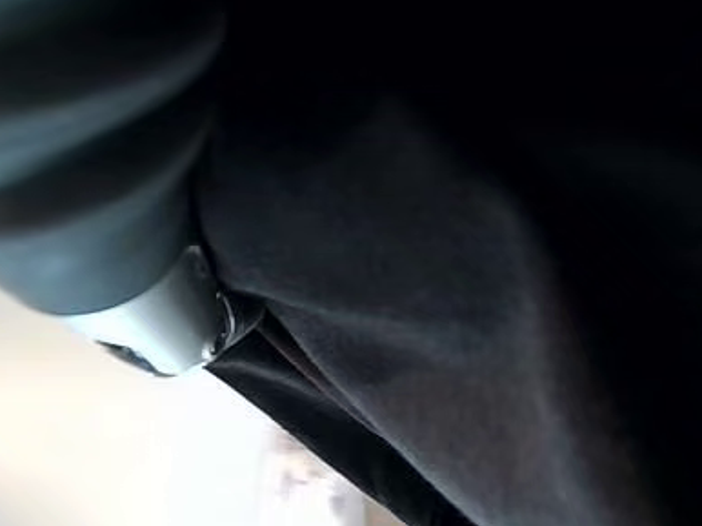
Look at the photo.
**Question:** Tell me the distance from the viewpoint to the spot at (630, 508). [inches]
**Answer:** Roughly 2.3 in.

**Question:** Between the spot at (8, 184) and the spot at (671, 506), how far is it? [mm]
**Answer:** It comes to 80 mm.

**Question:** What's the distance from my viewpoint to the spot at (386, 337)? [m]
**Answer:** Looks like 0.072 m.

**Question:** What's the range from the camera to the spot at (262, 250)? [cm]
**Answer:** The spot at (262, 250) sits about 7.4 cm away.

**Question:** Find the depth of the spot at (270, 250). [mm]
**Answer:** Estimated at 74 mm.

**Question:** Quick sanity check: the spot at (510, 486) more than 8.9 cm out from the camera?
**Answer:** No

